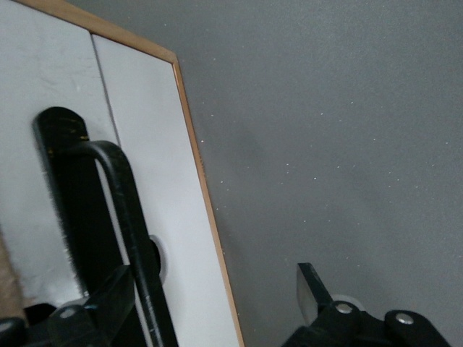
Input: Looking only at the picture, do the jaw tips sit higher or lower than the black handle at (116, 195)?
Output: lower
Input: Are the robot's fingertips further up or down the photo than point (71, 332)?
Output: up
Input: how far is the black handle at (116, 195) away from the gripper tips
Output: 3.0 inches
